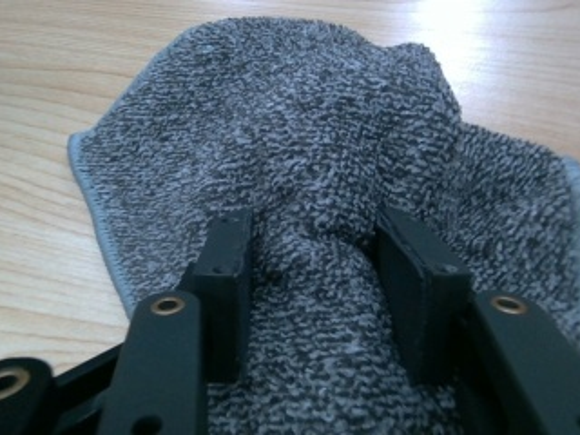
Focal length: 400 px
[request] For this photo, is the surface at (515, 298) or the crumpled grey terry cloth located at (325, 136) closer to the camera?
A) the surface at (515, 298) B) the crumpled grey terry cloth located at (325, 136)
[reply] A) the surface at (515, 298)
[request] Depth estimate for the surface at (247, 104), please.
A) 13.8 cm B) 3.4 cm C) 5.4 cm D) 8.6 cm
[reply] A) 13.8 cm
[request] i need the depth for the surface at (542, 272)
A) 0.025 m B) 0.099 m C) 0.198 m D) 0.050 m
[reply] B) 0.099 m
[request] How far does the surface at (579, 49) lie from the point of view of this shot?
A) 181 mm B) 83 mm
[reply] A) 181 mm
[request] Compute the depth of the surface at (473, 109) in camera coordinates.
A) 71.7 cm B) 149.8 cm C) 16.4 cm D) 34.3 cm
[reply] C) 16.4 cm
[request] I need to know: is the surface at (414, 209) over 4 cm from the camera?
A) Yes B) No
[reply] A) Yes
